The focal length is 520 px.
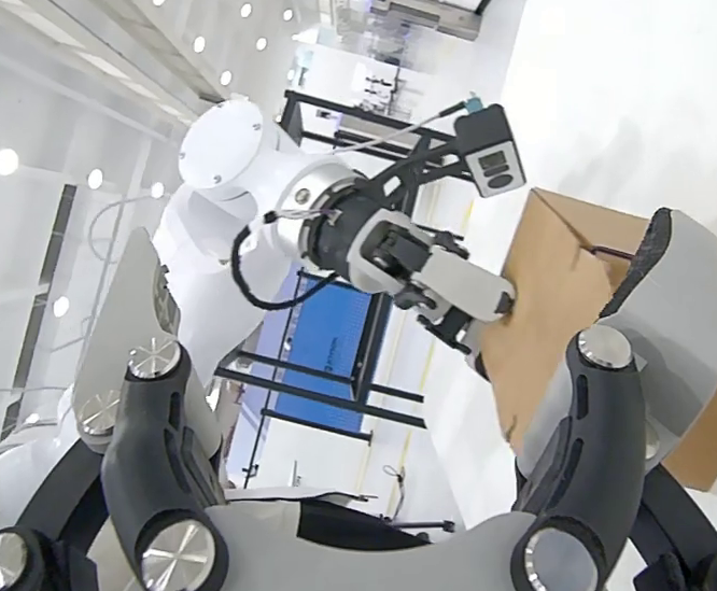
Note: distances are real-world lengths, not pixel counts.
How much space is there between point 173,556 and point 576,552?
1.79 inches

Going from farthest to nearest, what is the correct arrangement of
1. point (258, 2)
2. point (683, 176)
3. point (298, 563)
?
point (258, 2)
point (683, 176)
point (298, 563)

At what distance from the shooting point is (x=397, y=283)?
0.957 ft

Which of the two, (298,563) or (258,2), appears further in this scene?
(258,2)

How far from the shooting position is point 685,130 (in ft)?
0.827

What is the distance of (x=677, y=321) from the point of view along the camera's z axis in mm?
86

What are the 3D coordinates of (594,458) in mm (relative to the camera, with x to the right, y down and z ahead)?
(32, 22, 72)

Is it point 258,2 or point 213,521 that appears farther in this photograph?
point 258,2

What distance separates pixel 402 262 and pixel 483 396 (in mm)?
264

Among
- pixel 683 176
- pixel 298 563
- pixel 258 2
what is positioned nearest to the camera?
pixel 298 563

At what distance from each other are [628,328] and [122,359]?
89mm

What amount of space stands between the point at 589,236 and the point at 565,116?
0.306 meters

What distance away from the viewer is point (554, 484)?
0.072 meters

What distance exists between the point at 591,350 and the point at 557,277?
10.9 centimetres

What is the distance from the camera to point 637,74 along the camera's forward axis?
1.017ft

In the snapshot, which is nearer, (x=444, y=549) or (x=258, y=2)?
(x=444, y=549)

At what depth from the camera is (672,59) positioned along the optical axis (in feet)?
0.894

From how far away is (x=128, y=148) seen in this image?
494.8cm

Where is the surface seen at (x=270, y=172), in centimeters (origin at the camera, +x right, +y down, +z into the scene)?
(-6.4, -8.1, 34.2)

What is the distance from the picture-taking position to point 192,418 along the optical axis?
0.090 metres

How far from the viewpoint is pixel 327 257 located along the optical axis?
0.337 m

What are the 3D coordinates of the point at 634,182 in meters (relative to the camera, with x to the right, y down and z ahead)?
(0.167, -0.067, 0.300)

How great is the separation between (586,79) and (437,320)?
250mm
